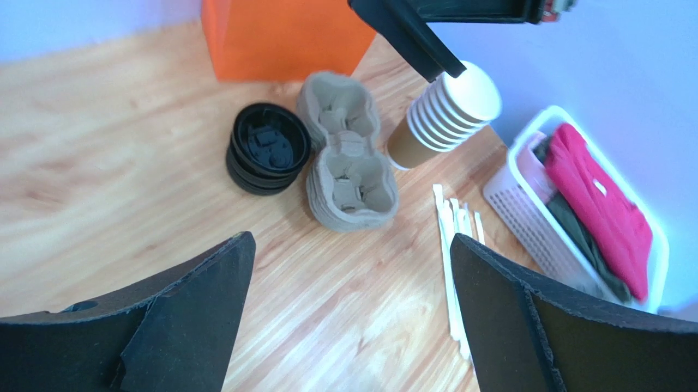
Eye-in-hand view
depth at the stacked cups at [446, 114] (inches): 17.5
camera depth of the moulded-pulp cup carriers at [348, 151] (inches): 17.6
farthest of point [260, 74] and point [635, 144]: point [635, 144]
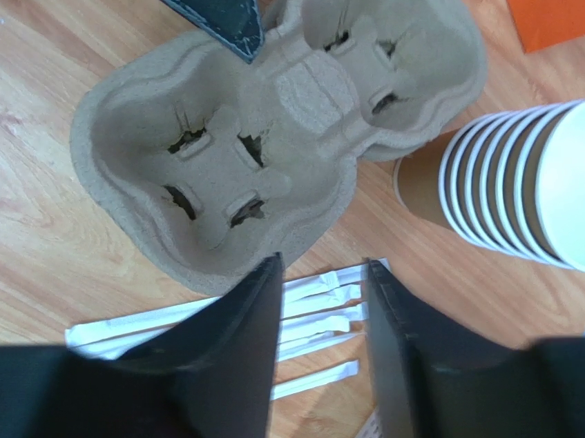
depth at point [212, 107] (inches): 8.8
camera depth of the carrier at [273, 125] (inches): 8.6
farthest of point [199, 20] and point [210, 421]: point [199, 20]
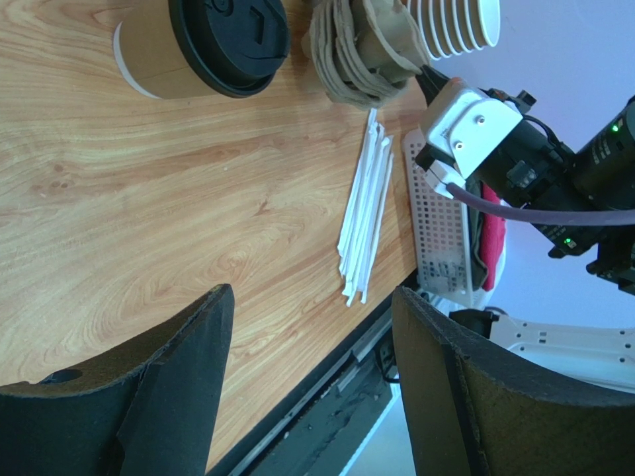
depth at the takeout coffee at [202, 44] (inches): 9.9
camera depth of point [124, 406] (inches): 2.5
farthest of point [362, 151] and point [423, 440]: point [362, 151]
